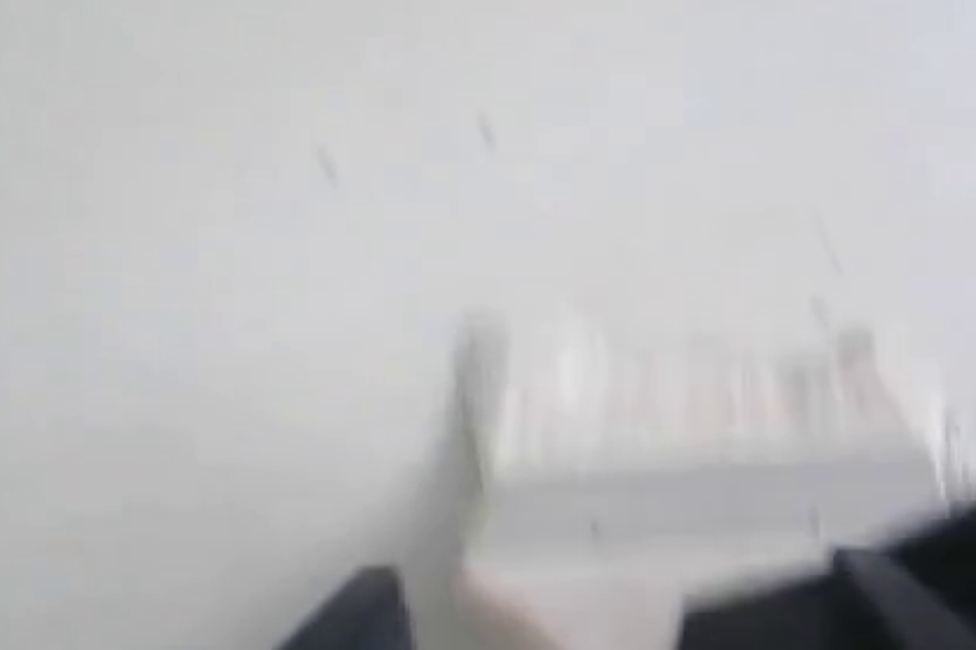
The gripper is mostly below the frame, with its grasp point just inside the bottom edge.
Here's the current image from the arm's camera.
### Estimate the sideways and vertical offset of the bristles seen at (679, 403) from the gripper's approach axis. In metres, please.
right 0.016 m; down 0.037 m

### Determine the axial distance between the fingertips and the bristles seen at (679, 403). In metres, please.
0.144 m

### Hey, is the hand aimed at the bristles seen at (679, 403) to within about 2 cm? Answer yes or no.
no

